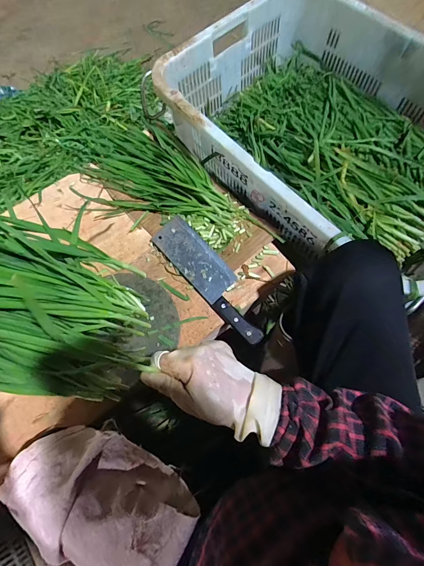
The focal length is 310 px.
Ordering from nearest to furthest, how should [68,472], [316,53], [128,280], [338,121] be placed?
[68,472] → [128,280] → [338,121] → [316,53]

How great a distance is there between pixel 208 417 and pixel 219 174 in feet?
1.709

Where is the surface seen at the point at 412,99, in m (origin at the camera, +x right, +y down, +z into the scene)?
(0.435, -0.397, 0.674)

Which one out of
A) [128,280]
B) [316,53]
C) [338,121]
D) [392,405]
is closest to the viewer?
[392,405]

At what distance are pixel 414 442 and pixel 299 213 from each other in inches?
13.47

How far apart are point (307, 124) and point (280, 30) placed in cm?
27.8

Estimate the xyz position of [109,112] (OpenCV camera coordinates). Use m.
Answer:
(-0.303, -0.503, 0.915)

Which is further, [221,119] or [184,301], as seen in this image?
[221,119]

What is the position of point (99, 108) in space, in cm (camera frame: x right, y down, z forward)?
(-32.4, -50.5, 89.8)

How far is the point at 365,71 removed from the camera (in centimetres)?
68.7

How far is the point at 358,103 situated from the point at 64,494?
2.894 ft

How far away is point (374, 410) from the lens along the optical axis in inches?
12.46

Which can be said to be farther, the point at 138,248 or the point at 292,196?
the point at 138,248

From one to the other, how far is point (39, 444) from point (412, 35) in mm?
955

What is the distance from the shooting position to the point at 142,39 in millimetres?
1130

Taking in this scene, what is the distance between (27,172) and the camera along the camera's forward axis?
709 mm

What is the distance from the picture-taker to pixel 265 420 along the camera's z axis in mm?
312

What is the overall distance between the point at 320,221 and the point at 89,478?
487 mm

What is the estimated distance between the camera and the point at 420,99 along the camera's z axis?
2.141 feet

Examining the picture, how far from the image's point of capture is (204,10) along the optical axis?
112.3 cm

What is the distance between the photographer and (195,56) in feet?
2.135

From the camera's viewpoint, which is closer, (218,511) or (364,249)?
(218,511)

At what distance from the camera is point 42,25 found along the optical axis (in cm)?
115.8
